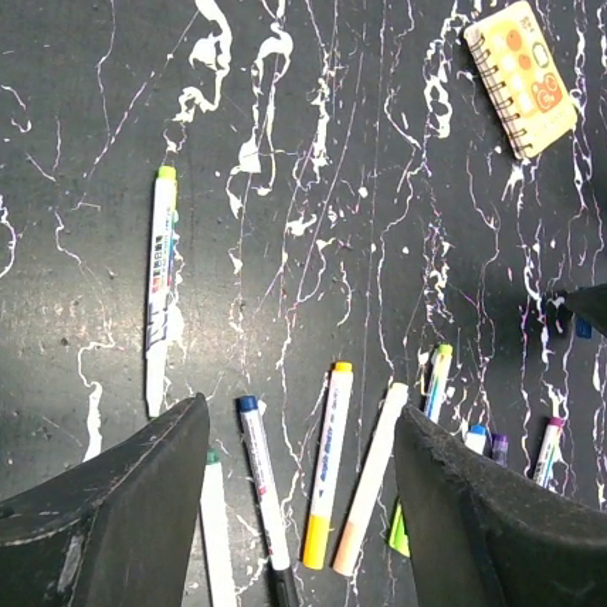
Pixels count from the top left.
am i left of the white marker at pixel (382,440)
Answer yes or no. Yes
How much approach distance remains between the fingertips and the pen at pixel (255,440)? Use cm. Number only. 7.6
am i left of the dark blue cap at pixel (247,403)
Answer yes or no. No
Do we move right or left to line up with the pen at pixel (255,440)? left
